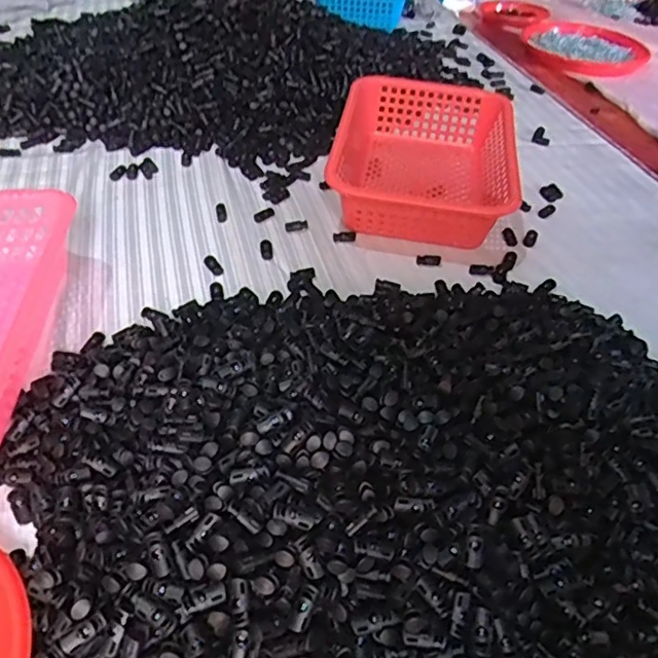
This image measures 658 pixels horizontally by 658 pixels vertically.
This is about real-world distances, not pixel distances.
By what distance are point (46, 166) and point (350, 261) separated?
42.4 cm

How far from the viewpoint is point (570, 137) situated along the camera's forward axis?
3.297 feet

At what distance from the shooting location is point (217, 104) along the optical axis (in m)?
0.874

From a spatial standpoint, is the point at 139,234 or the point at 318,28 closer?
the point at 139,234

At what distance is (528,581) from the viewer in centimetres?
40.0

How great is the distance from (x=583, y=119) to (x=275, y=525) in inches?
36.87

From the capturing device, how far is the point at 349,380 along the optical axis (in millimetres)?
483

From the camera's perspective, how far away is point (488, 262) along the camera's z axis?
71.9 cm

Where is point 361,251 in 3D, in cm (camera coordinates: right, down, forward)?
(3.7, -8.9, 71.1)

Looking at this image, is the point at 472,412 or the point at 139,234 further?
the point at 139,234

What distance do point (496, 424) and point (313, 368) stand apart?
147mm

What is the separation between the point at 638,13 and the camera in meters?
1.432

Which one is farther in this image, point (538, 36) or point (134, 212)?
point (538, 36)

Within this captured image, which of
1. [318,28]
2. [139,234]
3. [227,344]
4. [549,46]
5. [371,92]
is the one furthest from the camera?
[549,46]

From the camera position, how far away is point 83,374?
0.503m

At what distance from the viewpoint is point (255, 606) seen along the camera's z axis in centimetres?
37.9

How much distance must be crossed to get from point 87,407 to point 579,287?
1.695 ft

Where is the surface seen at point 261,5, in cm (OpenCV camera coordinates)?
(-10.3, -49.6, 95.5)

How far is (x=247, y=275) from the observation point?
2.163 ft

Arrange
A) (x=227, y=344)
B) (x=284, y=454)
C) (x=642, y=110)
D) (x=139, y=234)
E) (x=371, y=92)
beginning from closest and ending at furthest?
1. (x=284, y=454)
2. (x=227, y=344)
3. (x=139, y=234)
4. (x=371, y=92)
5. (x=642, y=110)

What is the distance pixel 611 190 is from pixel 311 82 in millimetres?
463

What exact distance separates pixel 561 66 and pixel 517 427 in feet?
3.220

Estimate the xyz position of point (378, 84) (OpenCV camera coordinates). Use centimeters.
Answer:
(6.7, -33.0, 84.1)
